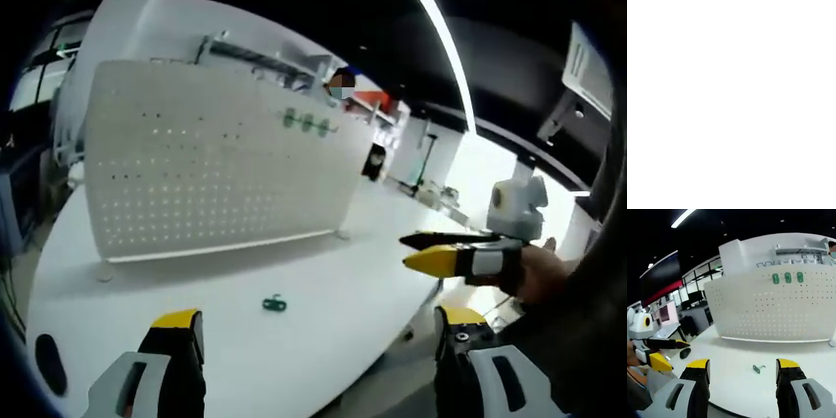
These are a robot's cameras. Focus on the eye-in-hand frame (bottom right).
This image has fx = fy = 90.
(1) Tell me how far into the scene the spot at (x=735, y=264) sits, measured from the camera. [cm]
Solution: around 258.0 centimeters
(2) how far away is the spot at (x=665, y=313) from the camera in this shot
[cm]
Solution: around 78.6 centimeters
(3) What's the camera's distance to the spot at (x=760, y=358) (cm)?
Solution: around 36.0 centimeters
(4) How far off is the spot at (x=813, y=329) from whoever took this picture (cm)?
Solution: around 29.9 centimeters
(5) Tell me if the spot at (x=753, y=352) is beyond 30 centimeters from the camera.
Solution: yes
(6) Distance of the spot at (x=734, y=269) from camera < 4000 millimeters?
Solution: yes
